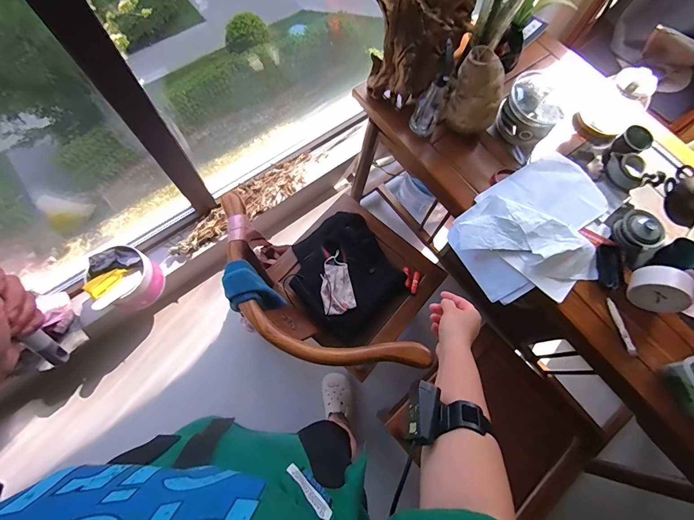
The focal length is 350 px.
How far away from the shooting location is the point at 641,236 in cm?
82.9

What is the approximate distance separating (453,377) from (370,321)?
1.974 ft

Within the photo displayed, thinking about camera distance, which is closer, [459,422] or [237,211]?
[459,422]

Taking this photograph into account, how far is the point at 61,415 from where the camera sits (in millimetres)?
1287

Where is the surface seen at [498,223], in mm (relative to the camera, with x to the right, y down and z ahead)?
(365, -88, 842)

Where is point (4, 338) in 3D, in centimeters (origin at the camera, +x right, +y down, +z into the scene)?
(-36.6, 8.4, 37.3)

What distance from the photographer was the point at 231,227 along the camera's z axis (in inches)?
29.61

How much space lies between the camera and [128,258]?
120.4 centimetres

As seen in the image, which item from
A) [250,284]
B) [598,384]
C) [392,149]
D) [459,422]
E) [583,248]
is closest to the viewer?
[459,422]

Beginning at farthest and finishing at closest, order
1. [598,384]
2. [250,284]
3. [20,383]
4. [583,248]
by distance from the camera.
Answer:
[598,384] → [20,383] → [583,248] → [250,284]

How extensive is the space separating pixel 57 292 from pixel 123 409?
1.599 ft

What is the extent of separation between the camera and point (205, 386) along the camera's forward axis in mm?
1385

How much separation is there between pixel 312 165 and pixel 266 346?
2.606ft

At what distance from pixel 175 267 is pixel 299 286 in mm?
620

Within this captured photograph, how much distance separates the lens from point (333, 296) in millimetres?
990

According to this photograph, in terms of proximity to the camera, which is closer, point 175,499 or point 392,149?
point 175,499

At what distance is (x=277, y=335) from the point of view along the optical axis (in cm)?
68.6

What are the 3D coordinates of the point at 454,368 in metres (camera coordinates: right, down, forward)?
(0.147, 0.148, 0.476)

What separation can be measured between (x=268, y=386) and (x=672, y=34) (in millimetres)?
2018

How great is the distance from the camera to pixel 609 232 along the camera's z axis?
2.846ft

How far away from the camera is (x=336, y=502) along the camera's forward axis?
401 mm

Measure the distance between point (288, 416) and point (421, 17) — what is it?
4.315ft

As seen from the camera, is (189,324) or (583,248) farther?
(189,324)
